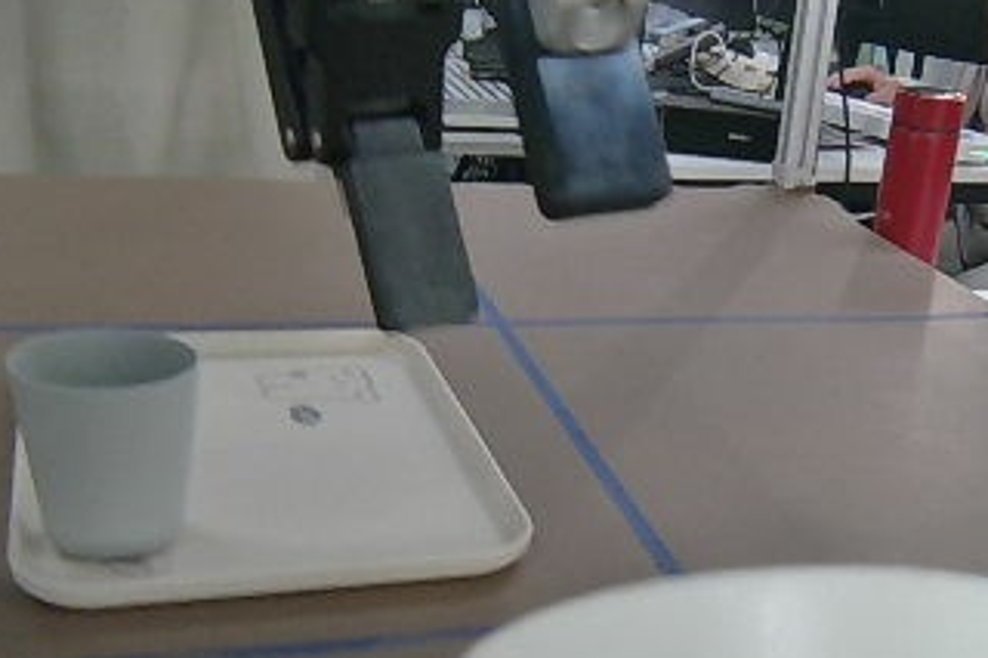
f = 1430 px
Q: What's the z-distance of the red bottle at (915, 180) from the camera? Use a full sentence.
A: From where the picture was taken, the red bottle at (915, 180) is about 128.5 centimetres away.
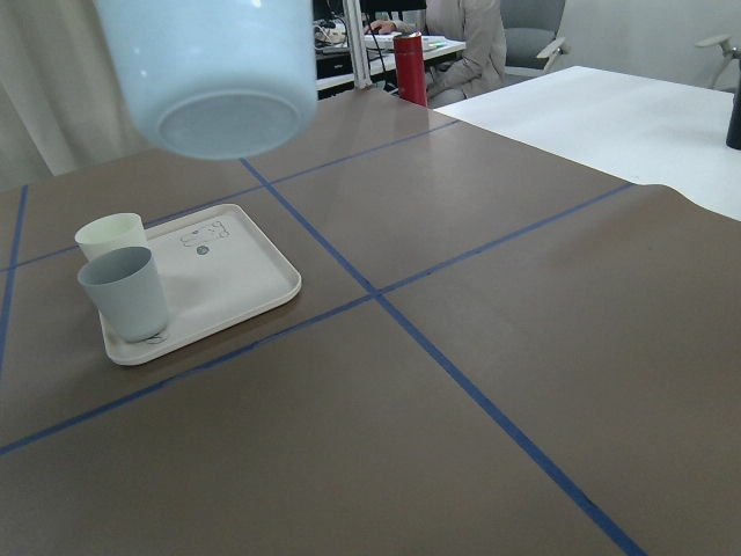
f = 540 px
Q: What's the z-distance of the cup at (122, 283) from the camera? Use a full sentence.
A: From where the picture was taken, the cup at (122, 283) is about 53.1 centimetres away.
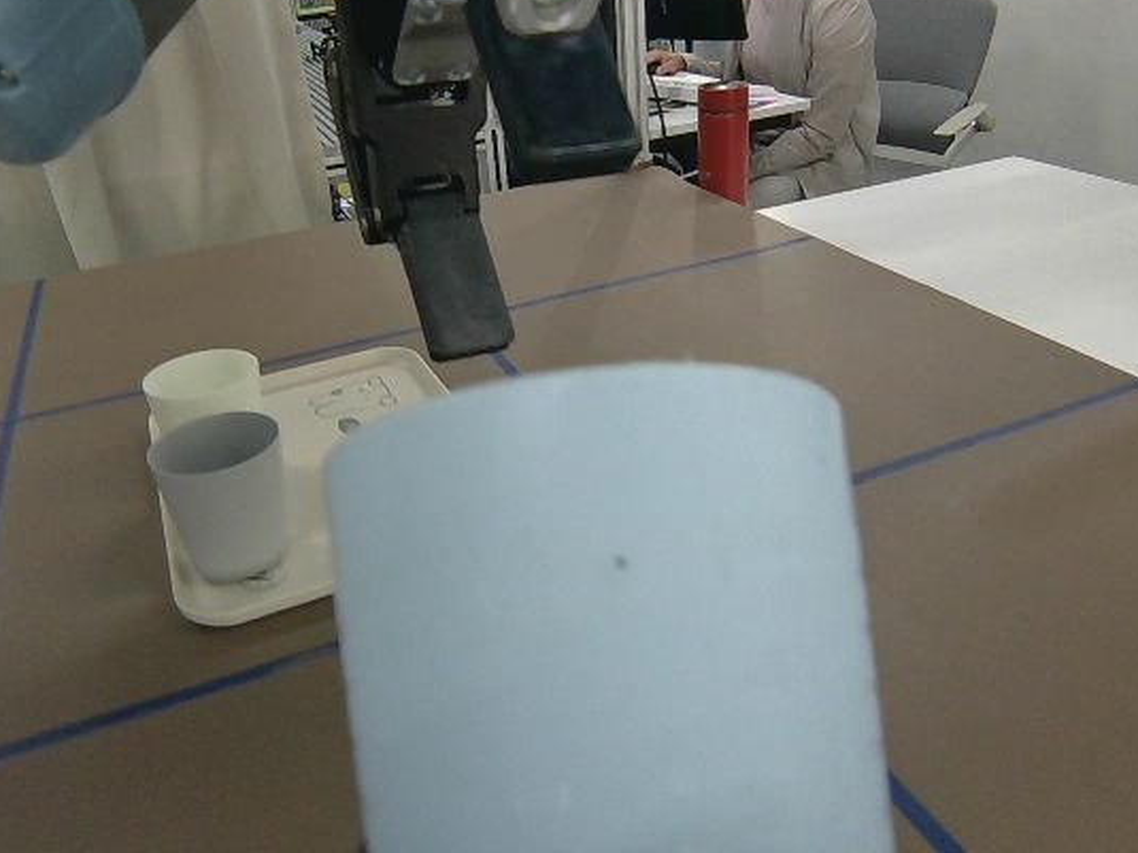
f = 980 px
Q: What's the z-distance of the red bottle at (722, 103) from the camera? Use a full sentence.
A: From where the picture was taken, the red bottle at (722, 103) is about 123.5 centimetres away.
